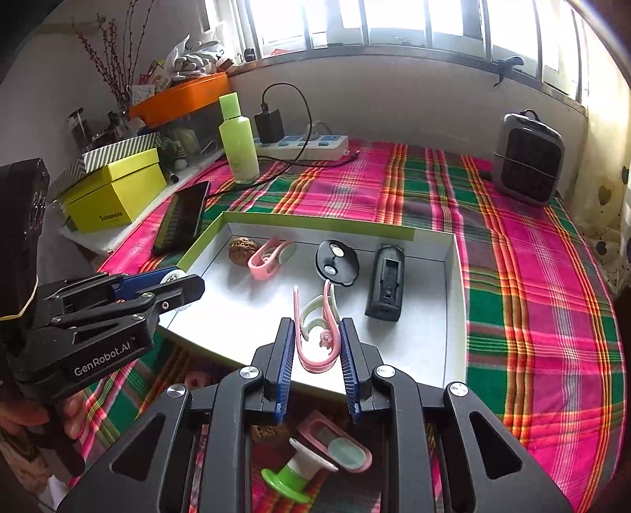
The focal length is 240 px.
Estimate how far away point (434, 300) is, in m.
0.184
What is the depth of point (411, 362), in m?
0.153
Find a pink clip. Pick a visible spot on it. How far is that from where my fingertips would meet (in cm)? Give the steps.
Where the fingertips would meet: pixel (315, 331), depth ≈ 12.9 cm
Pink clip: pixel (264, 264), depth ≈ 21.4 cm
Forward = object depth − fingertip depth = 21.4 − 12.9 = 8.5 cm
Right of the fingertips ≈ -4.5 cm
Down from the fingertips ≈ -3.7 cm
Straight-line distance = √(forward² + right² + down²) = √(8.5² + (-4.5)² + (-3.7)²) = 10.3 cm
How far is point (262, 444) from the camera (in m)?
0.115
